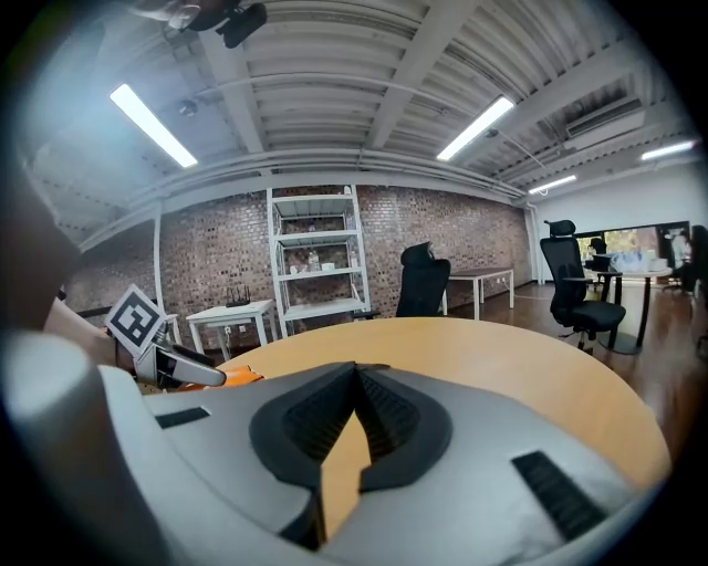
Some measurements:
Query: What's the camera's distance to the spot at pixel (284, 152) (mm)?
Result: Roughly 1583 millimeters
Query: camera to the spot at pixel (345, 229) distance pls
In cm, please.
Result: Roughly 225.8 centimeters
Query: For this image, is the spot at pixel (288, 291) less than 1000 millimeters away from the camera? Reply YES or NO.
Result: NO
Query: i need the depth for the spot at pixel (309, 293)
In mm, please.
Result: Roughly 2159 millimeters
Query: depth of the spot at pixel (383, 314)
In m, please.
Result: Roughly 2.396 meters
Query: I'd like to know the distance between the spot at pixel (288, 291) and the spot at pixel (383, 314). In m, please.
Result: Roughly 1.369 meters
